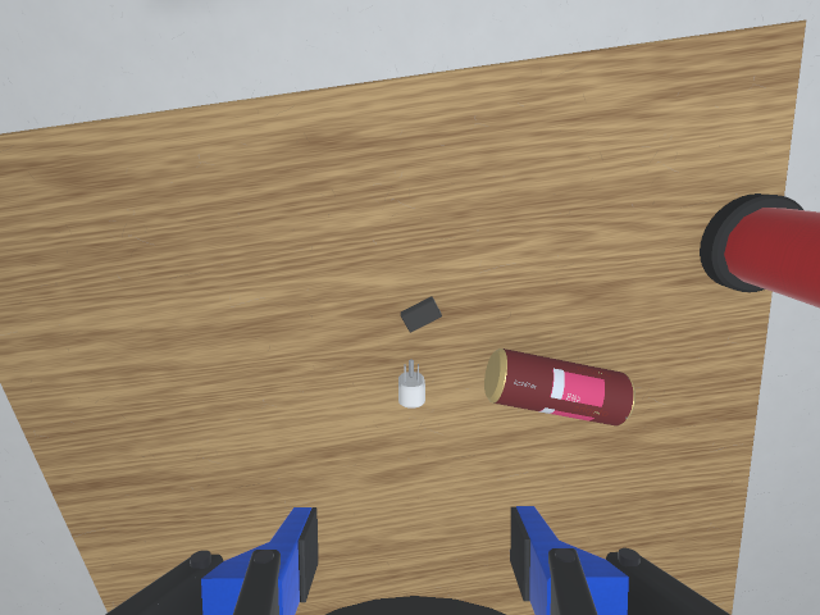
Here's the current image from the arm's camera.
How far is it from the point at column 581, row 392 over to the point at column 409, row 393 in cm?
~16 cm
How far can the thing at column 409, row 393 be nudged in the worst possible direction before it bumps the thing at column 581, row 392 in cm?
~6 cm
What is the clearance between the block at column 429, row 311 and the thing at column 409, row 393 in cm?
~3 cm
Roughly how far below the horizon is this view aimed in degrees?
~72 degrees
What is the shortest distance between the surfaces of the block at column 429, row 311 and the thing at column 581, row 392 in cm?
~6 cm
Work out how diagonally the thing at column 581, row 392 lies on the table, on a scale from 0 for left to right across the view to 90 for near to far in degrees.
~13 degrees
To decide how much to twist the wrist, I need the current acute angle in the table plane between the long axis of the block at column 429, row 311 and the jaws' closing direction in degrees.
~27 degrees
